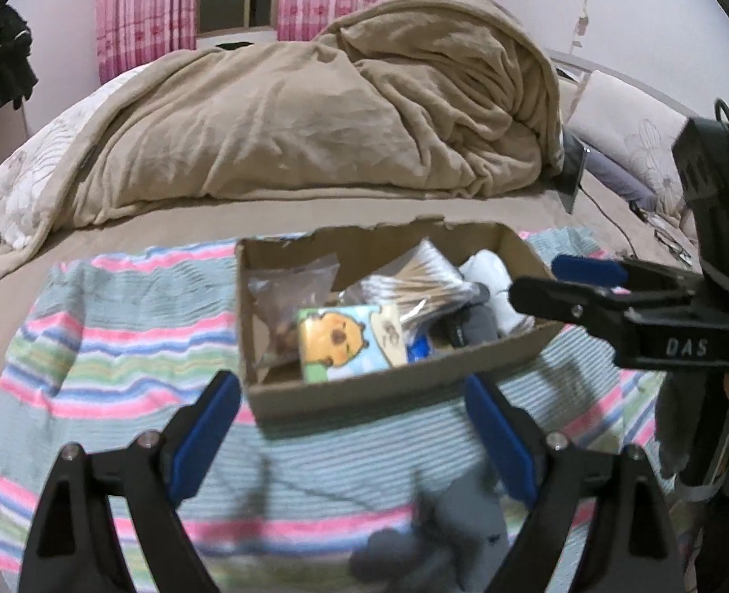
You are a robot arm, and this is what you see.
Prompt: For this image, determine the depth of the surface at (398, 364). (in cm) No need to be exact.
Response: 18 centimeters.

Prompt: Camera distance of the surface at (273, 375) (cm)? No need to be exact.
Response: 22 centimeters.

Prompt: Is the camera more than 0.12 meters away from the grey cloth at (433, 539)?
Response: Yes.

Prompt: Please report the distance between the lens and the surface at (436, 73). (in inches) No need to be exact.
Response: 16 inches.

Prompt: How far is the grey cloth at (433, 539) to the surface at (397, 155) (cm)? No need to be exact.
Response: 47 centimeters.

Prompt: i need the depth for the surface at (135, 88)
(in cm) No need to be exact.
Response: 34 centimeters.

